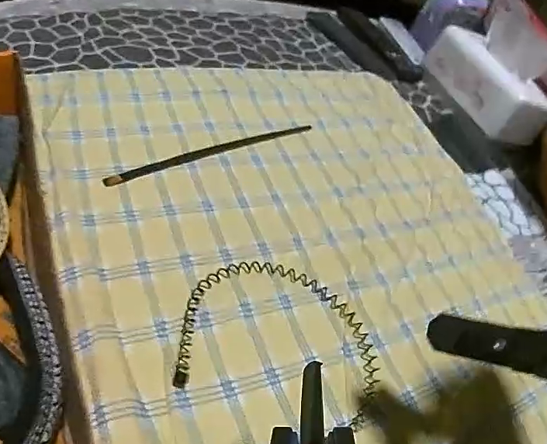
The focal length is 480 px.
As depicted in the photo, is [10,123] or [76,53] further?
[76,53]

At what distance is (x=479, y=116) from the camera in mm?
565

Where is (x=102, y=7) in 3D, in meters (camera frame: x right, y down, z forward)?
(-0.212, -0.274, 0.528)

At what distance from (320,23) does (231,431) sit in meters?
0.575

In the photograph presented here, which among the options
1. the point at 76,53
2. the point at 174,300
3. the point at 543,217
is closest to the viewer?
the point at 174,300

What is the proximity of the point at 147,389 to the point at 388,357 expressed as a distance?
0.164 metres

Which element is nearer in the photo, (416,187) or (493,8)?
(416,187)

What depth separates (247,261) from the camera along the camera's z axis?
33.1 cm

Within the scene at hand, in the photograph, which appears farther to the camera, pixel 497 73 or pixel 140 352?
pixel 497 73

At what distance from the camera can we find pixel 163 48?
49.4 cm

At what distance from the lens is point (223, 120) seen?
0.431 meters

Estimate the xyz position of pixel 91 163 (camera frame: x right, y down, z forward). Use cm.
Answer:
(-13.9, -4.9, 35.0)

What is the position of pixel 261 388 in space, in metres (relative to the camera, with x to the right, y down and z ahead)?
(-0.008, 0.097, 0.271)

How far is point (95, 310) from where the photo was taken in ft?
0.875

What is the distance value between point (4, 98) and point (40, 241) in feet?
0.467

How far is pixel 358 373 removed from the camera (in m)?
0.297

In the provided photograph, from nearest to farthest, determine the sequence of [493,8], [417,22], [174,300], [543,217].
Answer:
[174,300] → [543,217] → [493,8] → [417,22]

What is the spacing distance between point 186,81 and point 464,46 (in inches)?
14.31

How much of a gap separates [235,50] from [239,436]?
0.431 m

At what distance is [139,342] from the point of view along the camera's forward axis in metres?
0.266

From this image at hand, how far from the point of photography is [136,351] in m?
0.263

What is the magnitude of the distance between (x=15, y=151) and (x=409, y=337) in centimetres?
29.6

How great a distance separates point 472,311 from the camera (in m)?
0.370
